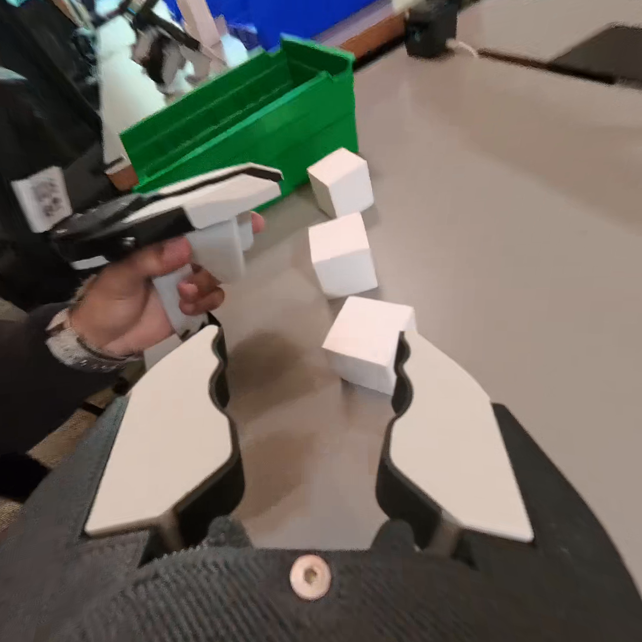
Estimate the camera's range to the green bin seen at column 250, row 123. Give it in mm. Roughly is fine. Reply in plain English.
Relative to the camera, the green bin seen at column 250, row 123 sits at a depth of 374 millimeters.
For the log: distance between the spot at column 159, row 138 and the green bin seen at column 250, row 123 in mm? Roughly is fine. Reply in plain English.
Measured point to point, the spot at column 159, row 138 and the green bin seen at column 250, row 123 are 227 millimeters apart.
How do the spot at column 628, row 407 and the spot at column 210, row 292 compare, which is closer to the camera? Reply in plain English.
Comparing the spot at column 628, row 407 and the spot at column 210, row 292, the smaller distance from the camera belongs to the spot at column 628, row 407.
